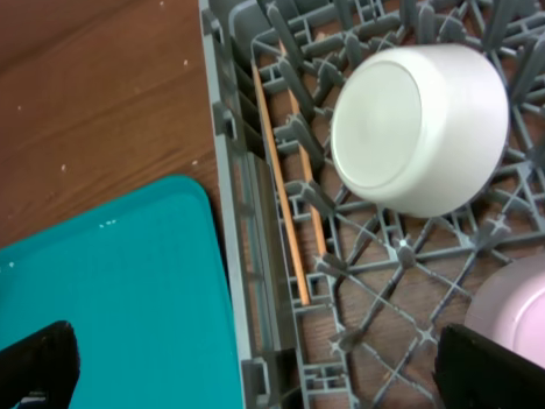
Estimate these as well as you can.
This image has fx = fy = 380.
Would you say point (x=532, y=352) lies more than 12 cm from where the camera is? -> Yep
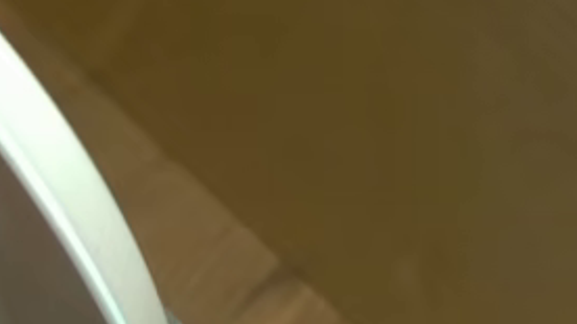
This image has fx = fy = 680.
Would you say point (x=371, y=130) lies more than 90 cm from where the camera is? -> Nope
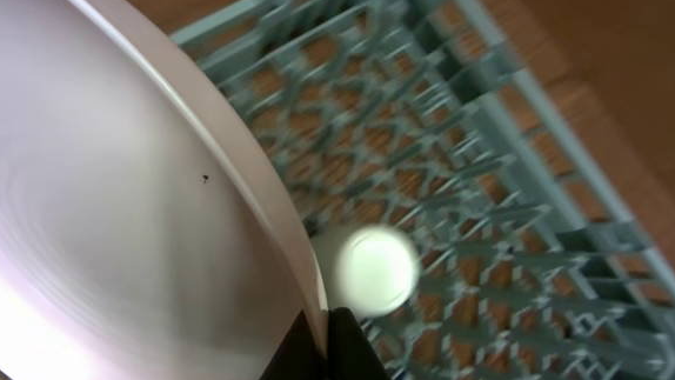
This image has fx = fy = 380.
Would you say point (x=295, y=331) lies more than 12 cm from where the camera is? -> Nope
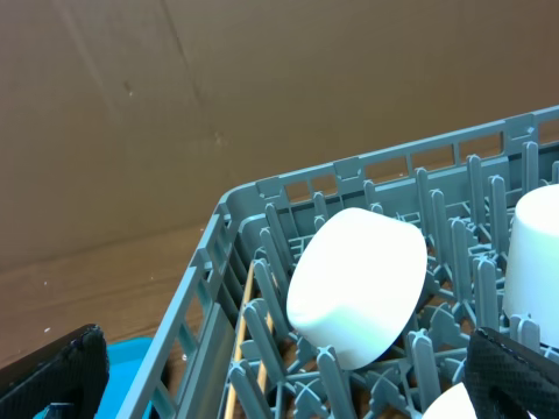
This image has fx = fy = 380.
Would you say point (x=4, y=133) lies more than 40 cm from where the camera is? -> Yep
